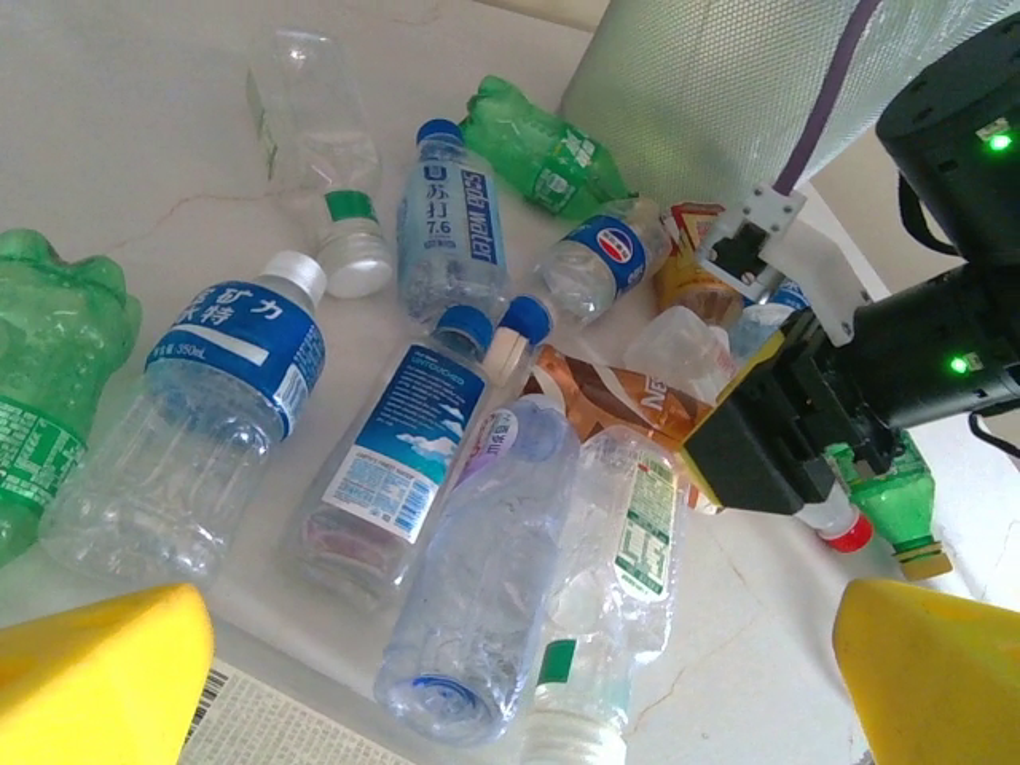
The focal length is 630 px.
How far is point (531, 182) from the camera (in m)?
0.457
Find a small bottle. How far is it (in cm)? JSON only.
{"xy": [150, 509], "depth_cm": 21.1}
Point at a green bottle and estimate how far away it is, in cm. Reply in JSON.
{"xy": [550, 160], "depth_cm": 44.5}
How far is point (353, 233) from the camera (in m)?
0.337
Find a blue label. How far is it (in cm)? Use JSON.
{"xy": [239, 327], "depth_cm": 25.1}
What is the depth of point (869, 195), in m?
0.779
